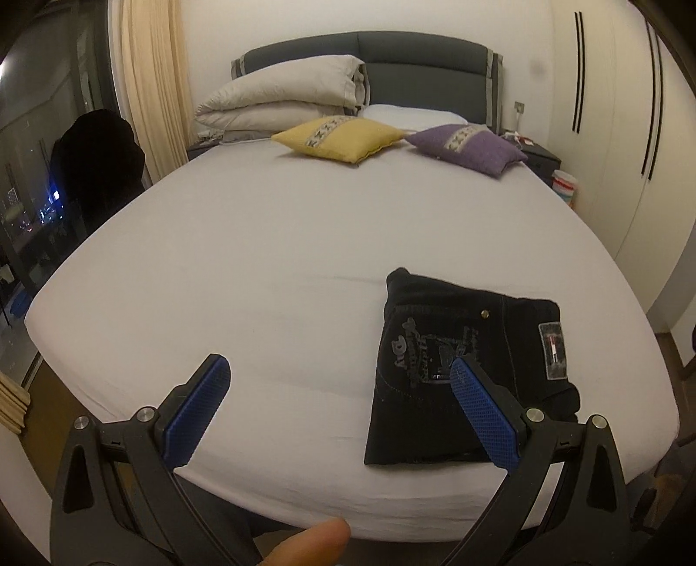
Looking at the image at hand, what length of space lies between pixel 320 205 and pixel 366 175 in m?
0.266

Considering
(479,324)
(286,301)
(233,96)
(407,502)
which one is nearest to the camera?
(407,502)

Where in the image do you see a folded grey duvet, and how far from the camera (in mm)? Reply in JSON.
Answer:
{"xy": [283, 100], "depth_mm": 1462}

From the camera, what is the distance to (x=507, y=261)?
51.8 centimetres

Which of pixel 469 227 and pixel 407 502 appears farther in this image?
pixel 469 227

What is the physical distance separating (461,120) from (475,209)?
4.437 feet

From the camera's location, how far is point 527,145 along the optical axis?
1647 millimetres

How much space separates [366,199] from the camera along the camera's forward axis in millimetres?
746

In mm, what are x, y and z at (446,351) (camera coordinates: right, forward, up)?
(127, 311, -83)

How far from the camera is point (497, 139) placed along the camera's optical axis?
3.119 feet

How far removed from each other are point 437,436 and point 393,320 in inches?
6.21

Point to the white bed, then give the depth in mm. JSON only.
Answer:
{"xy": [283, 261], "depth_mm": 549}

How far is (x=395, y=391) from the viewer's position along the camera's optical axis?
10.96 inches

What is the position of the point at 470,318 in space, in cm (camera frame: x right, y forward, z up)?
(17.7, 34.6, -4.9)

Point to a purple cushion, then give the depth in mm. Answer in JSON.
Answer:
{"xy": [466, 146], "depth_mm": 936}

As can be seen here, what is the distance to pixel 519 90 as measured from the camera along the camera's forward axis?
153.5 cm

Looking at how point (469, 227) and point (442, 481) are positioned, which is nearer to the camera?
point (442, 481)

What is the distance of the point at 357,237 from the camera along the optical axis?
600 millimetres

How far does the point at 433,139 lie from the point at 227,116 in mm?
1420

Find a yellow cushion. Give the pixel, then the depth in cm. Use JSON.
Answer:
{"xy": [339, 137], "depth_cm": 101.0}

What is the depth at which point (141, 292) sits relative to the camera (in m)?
0.506

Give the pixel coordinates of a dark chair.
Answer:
(98,161)
